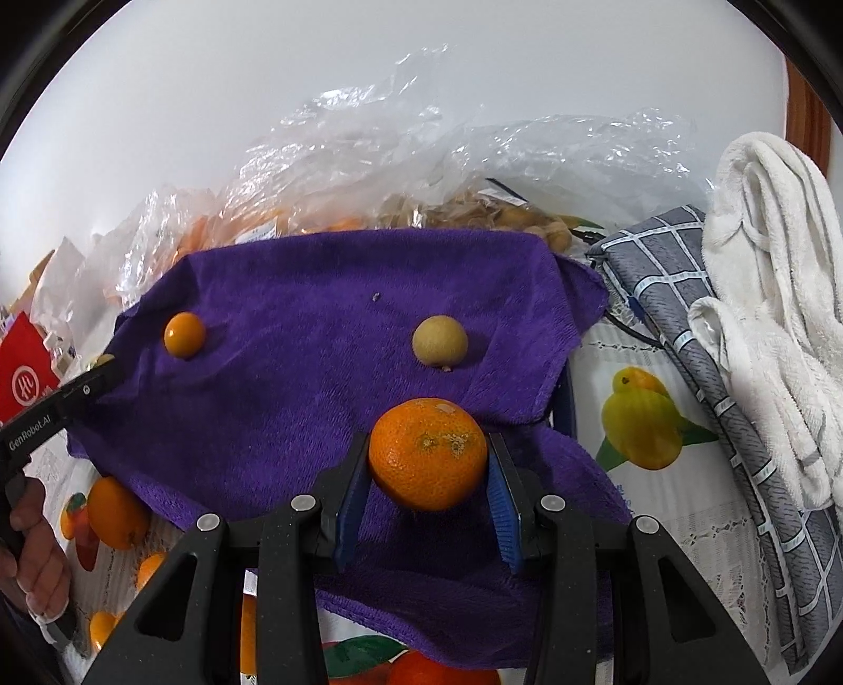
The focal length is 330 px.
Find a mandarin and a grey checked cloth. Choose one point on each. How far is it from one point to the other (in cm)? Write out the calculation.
Mandarin: at (428, 453), depth: about 9.7 cm
Grey checked cloth: at (669, 296), depth: about 15.0 cm
Difference across the image: about 15.7 cm
Depth difference = 15.0 - 9.7 = 5.3 cm
Distance = sqrt(difference across the image^2 + depth difference^2) = sqrt(15.7^2 + 5.3^2) = 16.6 cm
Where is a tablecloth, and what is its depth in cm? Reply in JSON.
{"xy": [640, 422], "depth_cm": 14.0}
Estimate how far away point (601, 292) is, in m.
0.19
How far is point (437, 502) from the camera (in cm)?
9.5
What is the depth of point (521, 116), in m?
0.19
